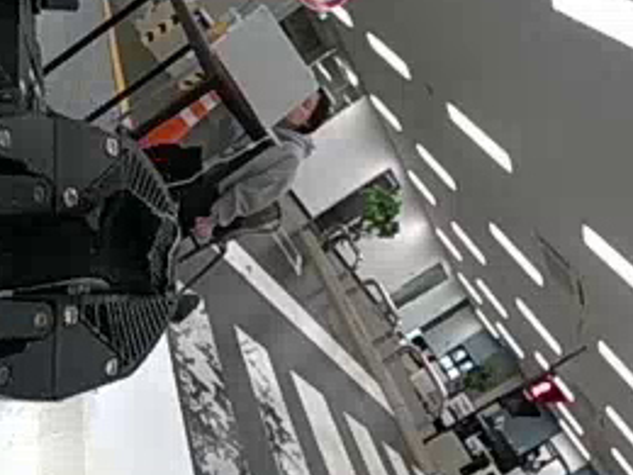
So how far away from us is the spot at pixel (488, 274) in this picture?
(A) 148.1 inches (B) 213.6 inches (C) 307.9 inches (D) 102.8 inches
(C) 307.9 inches
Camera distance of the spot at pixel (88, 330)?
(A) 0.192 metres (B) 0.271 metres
(A) 0.192 metres
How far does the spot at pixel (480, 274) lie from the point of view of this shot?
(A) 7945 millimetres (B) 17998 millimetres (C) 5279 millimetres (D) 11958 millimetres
(A) 7945 millimetres
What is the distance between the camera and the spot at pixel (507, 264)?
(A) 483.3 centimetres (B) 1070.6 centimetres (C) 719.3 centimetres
(C) 719.3 centimetres
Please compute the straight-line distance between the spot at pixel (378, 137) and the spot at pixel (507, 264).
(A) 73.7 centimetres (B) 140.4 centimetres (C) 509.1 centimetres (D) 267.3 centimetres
(D) 267.3 centimetres
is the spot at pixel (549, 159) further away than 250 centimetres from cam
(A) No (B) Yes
(B) Yes
